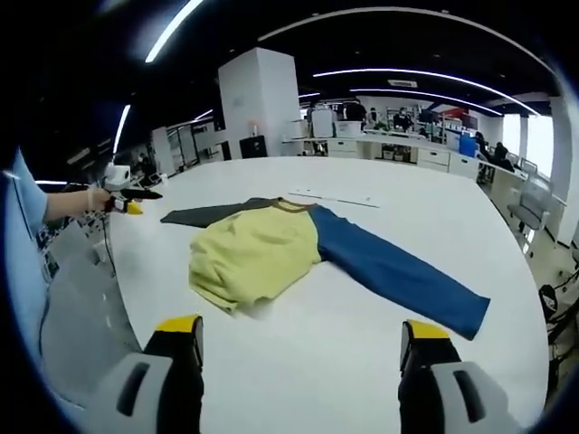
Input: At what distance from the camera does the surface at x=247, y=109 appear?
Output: Its depth is about 254.0 cm.
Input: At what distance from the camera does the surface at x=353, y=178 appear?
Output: Its depth is about 69.1 cm.
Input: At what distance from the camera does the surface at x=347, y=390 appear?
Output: Its depth is about 14.0 cm.
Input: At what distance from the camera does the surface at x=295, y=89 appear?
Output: Its depth is about 281.2 cm.
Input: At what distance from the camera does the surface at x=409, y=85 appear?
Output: Its depth is about 387.4 cm.
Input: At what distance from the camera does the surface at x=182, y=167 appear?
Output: Its depth is about 519.8 cm.
